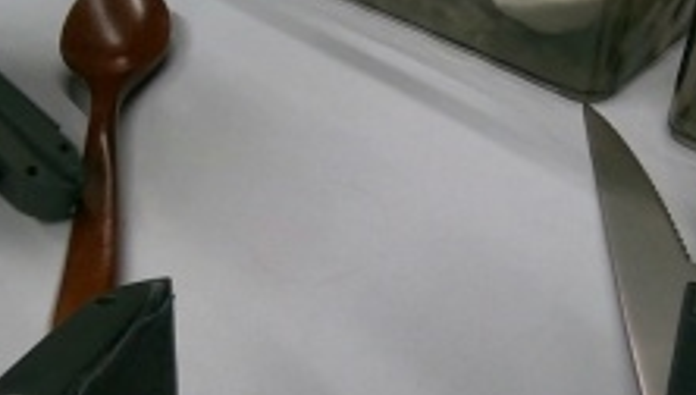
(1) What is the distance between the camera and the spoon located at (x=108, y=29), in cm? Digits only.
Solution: 25.7
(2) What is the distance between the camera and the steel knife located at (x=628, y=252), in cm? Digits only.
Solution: 16.9
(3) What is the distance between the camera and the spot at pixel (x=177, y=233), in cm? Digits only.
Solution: 19.7
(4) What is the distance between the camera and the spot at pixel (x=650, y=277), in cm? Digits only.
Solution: 16.2
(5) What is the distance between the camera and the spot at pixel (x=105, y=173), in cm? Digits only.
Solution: 21.3
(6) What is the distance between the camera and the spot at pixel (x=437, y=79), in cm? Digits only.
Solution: 23.7
